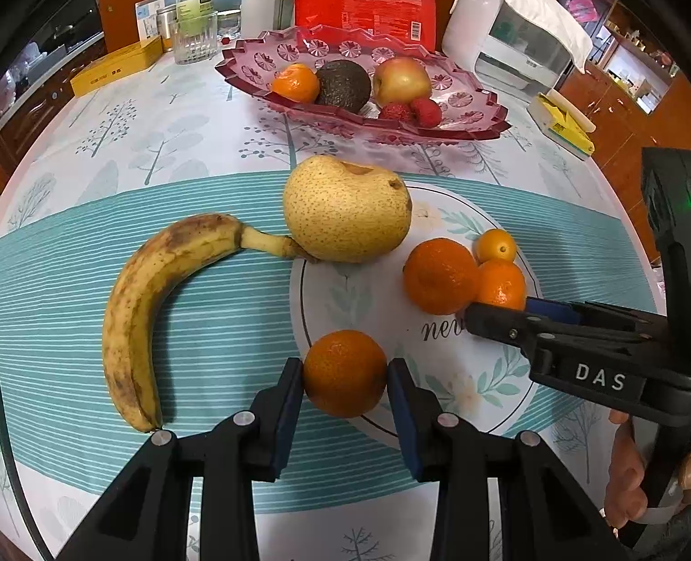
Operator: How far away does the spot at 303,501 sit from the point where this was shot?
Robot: Around 11 centimetres.
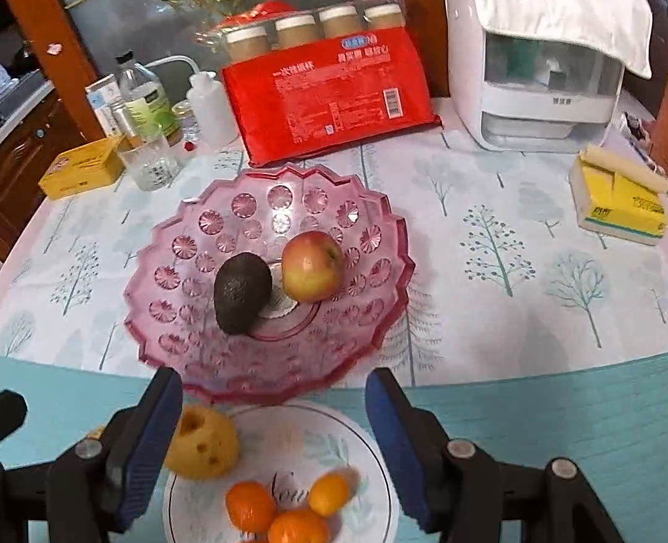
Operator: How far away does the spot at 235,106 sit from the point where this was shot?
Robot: Around 46 centimetres.
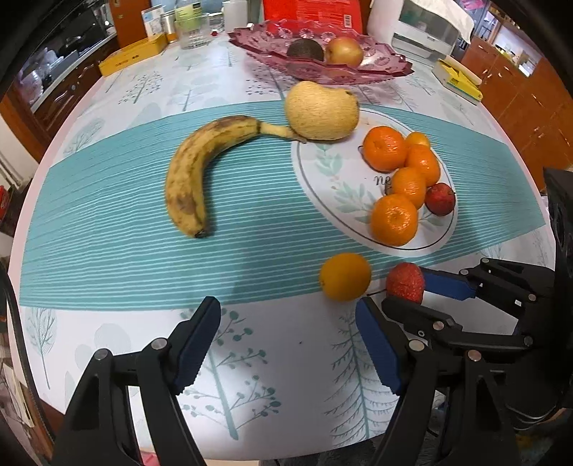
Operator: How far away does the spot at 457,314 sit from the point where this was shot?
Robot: Around 15 centimetres.
